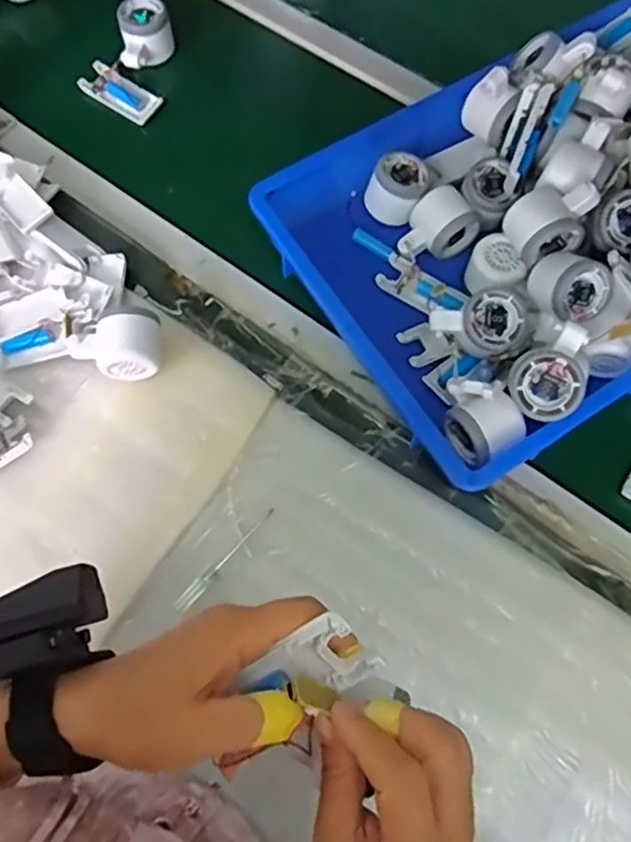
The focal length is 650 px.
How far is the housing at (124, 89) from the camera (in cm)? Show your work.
Edges: (80, 77), (149, 119)
Actual size ≈ 9.7 cm
Size in the image = √((149 - 80)² + (119 - 77)²) = 81 px
Depth = focal length · actual size / size in the image = 650 · 9.7 / 81 = 77.8 cm
